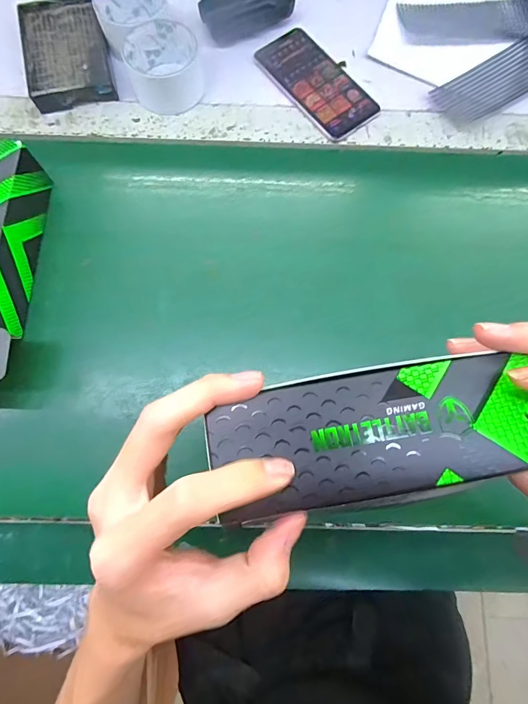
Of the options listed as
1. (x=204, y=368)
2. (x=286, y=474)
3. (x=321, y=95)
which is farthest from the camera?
(x=321, y=95)

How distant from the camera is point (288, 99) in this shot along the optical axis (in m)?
0.409

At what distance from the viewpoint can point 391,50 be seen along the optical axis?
1.408 feet

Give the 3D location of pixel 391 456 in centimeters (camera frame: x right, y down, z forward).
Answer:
(5.6, 4.6, 15.5)

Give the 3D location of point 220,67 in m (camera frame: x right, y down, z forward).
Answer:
(-0.051, -0.336, 0.414)

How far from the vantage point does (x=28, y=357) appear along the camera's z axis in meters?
0.346

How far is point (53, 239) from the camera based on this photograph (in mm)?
370

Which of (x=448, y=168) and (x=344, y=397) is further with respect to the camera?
(x=448, y=168)

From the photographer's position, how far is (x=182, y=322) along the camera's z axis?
36.5cm

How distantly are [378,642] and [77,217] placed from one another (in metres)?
0.544

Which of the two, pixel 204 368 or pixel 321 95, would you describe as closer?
pixel 204 368

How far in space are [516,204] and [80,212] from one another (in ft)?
1.575

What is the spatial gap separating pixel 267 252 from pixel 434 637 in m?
0.475

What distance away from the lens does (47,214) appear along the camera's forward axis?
1.235ft

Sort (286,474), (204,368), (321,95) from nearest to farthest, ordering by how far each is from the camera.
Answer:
1. (286,474)
2. (204,368)
3. (321,95)

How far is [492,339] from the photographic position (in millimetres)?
165

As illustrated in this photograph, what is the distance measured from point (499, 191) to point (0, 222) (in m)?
0.524

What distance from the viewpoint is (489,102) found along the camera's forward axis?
412 mm

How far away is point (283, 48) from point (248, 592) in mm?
538

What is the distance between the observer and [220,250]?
380 millimetres

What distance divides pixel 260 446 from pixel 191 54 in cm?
46.5

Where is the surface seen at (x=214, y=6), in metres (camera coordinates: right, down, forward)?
(-0.059, -0.409, 0.416)

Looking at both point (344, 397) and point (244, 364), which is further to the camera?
point (244, 364)
